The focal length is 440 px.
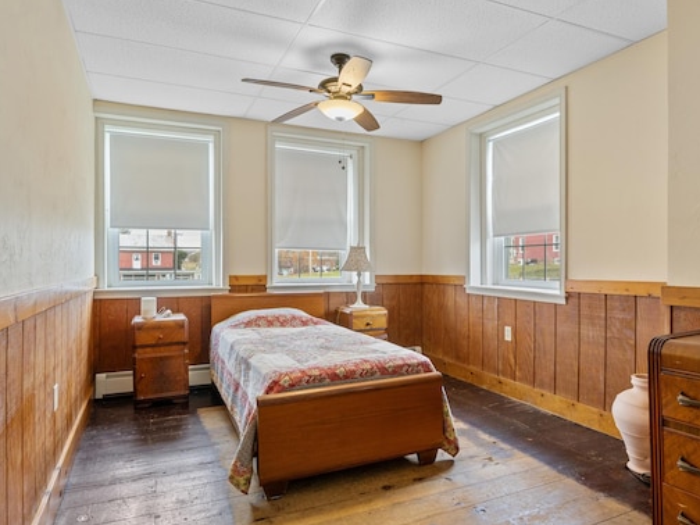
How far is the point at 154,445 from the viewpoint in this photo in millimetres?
2825

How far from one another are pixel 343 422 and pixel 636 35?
9.43 ft

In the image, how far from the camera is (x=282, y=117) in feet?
11.1

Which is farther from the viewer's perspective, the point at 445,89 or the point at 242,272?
the point at 242,272

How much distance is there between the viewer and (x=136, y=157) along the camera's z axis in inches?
160

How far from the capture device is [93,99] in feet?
12.5

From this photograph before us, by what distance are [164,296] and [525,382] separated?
10.7 ft

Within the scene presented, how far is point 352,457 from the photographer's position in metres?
2.31

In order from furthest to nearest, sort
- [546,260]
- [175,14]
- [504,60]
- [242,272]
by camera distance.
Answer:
1. [242,272]
2. [546,260]
3. [504,60]
4. [175,14]

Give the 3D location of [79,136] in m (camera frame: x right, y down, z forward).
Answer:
(-1.85, -0.86, 3.05)

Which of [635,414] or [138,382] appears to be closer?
[635,414]

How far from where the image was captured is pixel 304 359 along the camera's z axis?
8.66 feet

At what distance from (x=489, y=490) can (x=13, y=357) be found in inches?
85.0

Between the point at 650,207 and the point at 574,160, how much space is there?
687 millimetres

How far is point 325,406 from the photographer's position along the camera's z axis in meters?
2.25

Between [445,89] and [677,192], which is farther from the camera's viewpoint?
[445,89]

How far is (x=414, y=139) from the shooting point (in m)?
5.04

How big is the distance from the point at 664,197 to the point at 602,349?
41.6 inches

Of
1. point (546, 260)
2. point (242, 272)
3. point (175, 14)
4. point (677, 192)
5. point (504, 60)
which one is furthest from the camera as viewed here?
point (242, 272)

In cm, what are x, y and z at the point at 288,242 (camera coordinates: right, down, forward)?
(-64, -21, 459)

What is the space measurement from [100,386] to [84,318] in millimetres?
870

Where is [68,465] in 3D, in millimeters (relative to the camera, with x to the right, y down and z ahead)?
(-1544, 1118, 2422)

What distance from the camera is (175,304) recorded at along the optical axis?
162 inches
